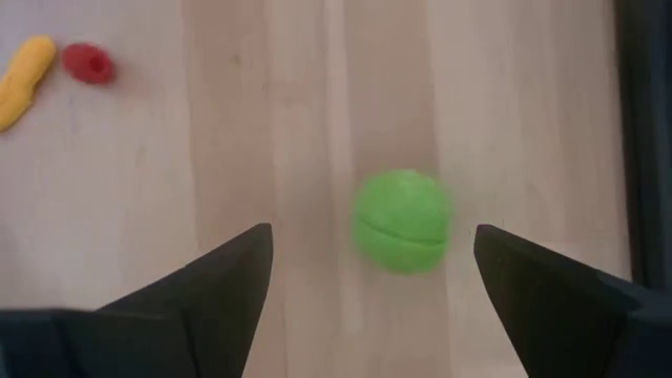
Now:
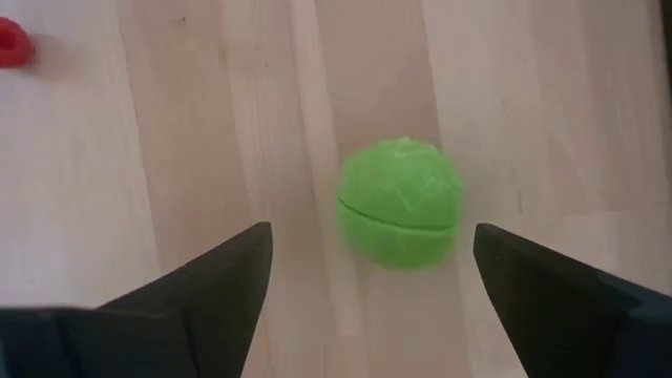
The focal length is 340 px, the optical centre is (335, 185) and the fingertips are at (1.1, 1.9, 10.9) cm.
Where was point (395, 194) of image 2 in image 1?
[399, 213]
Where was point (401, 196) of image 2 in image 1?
[404, 215]
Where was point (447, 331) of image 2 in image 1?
[435, 330]
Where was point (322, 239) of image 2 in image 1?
[335, 246]
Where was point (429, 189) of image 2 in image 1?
[427, 211]
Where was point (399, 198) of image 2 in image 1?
[403, 216]
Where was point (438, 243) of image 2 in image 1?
[432, 254]
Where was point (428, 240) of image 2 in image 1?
[424, 252]
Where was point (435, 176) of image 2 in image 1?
[431, 201]
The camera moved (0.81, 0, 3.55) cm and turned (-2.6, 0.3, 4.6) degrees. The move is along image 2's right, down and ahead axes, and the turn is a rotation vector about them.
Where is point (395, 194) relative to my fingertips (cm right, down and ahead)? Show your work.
Match in image 1: (399, 213)
Lens distortion: small
With the camera's turn undone = (399, 213) rotated by (2.6, -0.3, -4.6) degrees = (398, 192)
Parallax in x = 398 - 395 = 3 px, too small to triangulate
Depth ≈ 12.0 cm
Right of the camera = (x - centre x) × depth / focal length = (395 - 335) × 12.0 / 340 = 2.1 cm
Down from the camera = (y - centre y) × depth / focal length = (194 - 185) × 12.0 / 340 = 0.3 cm
Offset = (right, down, depth) - fingertips = (2.1, 0.3, 12.0) - (1.1, 1.9, 10.9) = (1.0, -1.6, 1.1) cm
Would closing now pinch that exact spot? no
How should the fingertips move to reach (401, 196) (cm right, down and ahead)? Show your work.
Match in image 1: (404, 215)
Lens distortion: small
With the camera's turn undone = (404, 215) rotated by (2.6, -0.3, -4.6) degrees = (404, 194)
Parallax in x = 404 - 401 = 3 px, too small to triangulate
Depth ≈ 11.9 cm
Right of the camera = (x - centre x) × depth / focal length = (401 - 335) × 11.9 / 340 = 2.3 cm
Down from the camera = (y - centre y) × depth / focal length = (196 - 185) × 11.9 / 340 = 0.4 cm
Offset = (right, down, depth) - fingertips = (2.3, 0.4, 11.9) - (1.1, 1.9, 10.9) = (1.2, -1.5, 1.0) cm
Would closing now pinch that exact spot? maybe
